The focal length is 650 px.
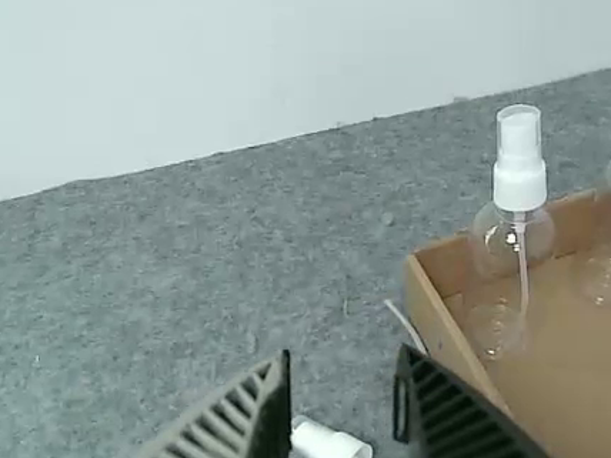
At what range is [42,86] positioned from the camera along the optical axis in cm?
43.4

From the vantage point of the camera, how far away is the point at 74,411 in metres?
0.314

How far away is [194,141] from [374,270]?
0.181m

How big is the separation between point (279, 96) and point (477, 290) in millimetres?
207

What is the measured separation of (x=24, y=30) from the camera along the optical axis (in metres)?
0.416

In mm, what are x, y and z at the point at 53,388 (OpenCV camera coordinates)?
(-122, 78, 324)

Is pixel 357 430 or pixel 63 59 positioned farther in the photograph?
pixel 63 59

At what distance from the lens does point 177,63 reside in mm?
437

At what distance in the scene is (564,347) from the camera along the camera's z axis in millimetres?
311

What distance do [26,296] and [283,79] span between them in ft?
0.700

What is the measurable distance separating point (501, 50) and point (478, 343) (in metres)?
0.238

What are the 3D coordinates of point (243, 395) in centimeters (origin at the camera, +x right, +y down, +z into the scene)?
(-1.0, 2.7, 10.7)

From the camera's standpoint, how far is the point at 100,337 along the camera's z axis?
340mm

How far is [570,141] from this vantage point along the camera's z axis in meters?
0.417

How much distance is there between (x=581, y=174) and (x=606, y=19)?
0.134m

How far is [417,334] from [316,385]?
0.058 metres

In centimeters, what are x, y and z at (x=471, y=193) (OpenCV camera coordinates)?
(10.1, -2.2, 38.8)

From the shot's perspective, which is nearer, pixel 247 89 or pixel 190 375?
pixel 190 375

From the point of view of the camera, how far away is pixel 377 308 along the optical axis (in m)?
0.341

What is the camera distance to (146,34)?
1.395 ft
